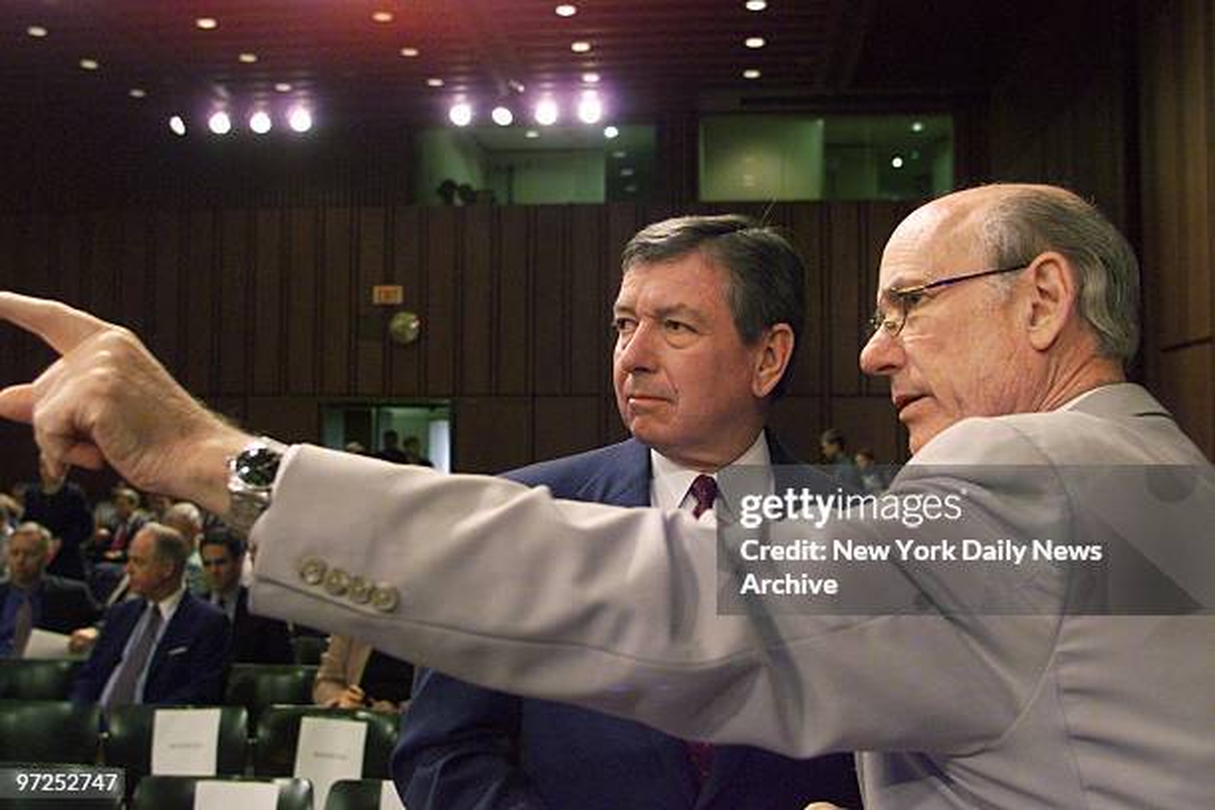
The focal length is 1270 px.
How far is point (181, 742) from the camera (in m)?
3.535
